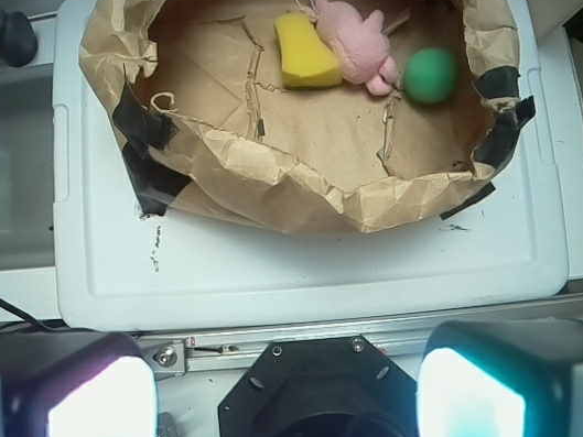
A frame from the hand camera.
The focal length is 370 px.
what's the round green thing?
it looks like a small green ball.
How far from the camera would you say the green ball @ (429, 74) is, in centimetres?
Along the camera's viewing axis, the green ball @ (429, 74) is 26.8 centimetres out.
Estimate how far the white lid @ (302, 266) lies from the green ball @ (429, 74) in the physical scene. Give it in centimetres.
A straight line from the green ball @ (429, 74) to the white lid @ (302, 266) would be 17.1 centimetres long.
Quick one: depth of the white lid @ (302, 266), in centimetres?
The z-distance from the camera to the white lid @ (302, 266) is 28.2 centimetres.
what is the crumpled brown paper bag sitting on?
it's sitting on a white plastic surface that looks like a bin lid.
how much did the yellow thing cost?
can't tell from the photo.
